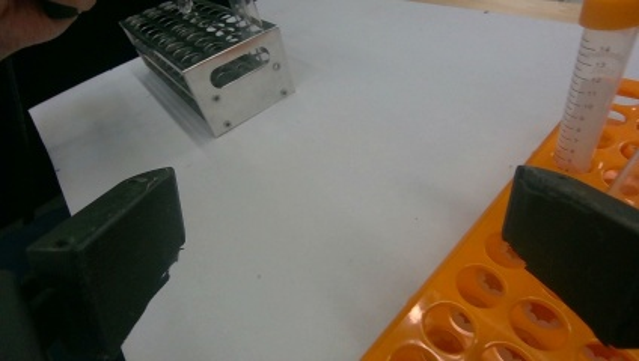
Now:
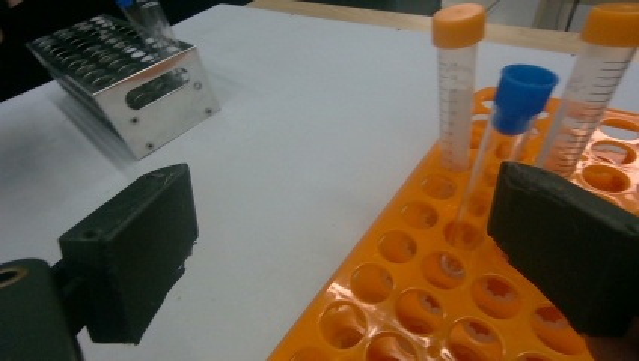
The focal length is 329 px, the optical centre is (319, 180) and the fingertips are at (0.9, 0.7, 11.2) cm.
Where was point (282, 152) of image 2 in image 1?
[361, 139]
